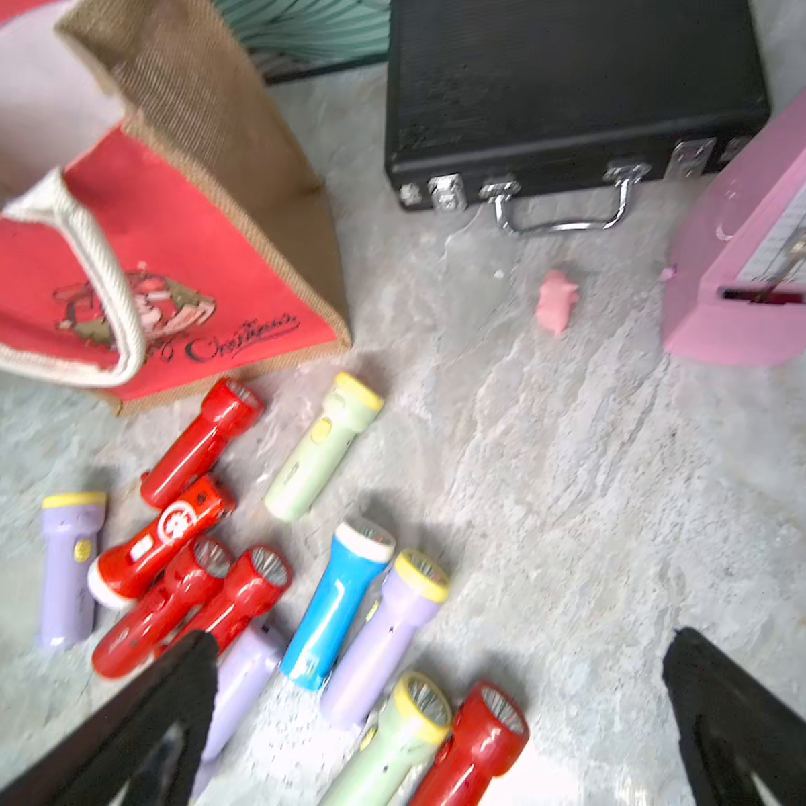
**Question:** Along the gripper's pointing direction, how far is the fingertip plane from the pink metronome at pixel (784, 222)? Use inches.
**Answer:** around 8.0 in

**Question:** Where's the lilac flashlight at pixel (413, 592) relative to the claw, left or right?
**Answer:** left

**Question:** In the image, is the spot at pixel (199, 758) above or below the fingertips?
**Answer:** below

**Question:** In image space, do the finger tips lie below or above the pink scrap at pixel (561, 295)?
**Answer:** below

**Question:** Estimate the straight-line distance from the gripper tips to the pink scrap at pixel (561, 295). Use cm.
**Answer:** around 31.8 cm

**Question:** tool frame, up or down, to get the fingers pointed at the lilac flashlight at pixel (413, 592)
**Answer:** down

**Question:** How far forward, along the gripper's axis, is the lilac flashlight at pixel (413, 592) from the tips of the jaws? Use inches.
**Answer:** around 6.6 in

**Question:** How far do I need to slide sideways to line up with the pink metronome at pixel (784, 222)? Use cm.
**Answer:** 19.4 cm right

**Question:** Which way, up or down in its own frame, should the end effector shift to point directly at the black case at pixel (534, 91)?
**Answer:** up

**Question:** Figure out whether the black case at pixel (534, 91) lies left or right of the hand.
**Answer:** right

